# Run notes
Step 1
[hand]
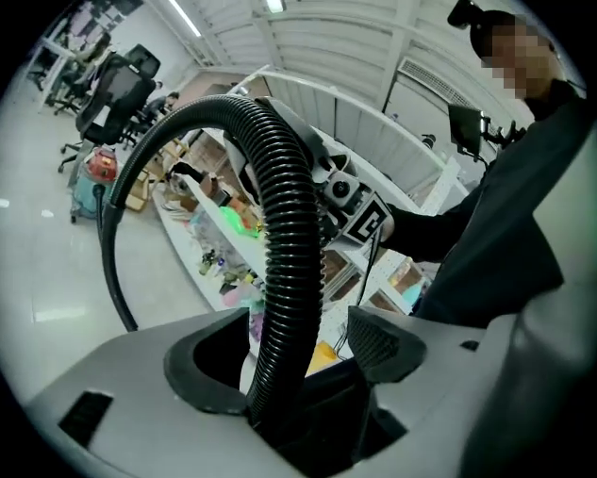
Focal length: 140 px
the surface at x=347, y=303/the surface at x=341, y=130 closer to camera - The surface at x=347, y=303.
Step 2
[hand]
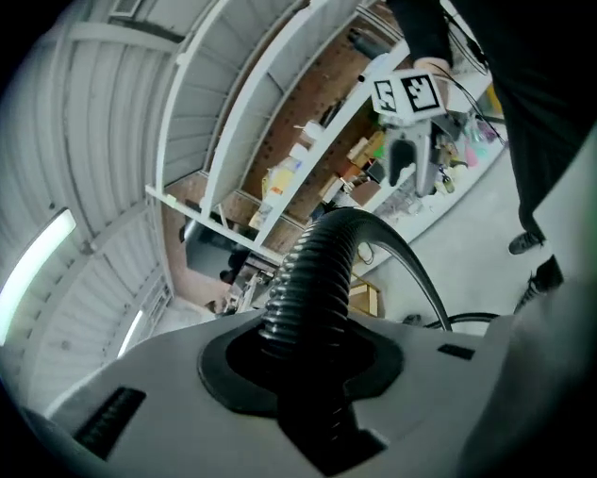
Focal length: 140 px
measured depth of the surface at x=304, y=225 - 1626 mm.
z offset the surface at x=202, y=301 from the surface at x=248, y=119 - 2843 mm.
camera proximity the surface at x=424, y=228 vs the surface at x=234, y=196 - The surface at x=424, y=228.
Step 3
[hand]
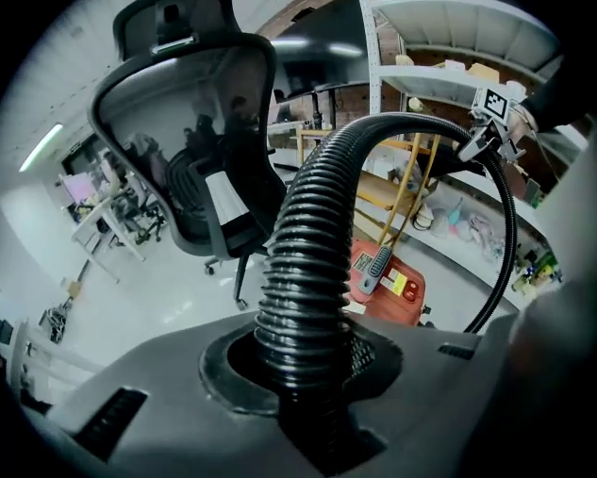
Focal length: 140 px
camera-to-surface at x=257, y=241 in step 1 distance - 1038 mm.
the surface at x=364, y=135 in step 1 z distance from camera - 1017 mm.
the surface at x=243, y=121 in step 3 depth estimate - 338 mm.
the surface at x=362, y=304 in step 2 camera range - 1105 mm.
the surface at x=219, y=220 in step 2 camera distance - 1116 mm.
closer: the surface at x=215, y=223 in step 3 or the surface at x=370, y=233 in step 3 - The surface at x=215, y=223 in step 3.
